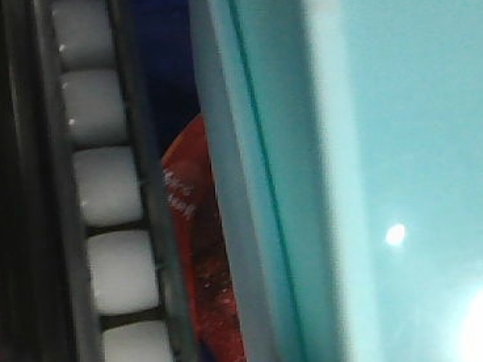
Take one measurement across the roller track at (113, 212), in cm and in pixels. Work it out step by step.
Real span ≈ 4.0 cm
Edges: (62, 223), (165, 203)
Span in pixels = sqrt((165 - 62)^2 + (223 - 203)^2) = 105 px
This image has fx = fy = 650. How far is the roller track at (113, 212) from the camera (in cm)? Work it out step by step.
Depth = focal length * real span / span in pixels = 650 * 4.0 / 105 = 24.8 cm
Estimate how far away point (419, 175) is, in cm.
17.7
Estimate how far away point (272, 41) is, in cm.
8.6
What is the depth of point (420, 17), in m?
0.179
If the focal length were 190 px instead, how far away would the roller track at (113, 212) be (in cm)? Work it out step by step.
Depth = focal length * real span / span in pixels = 190 * 4.0 / 105 = 7.2 cm
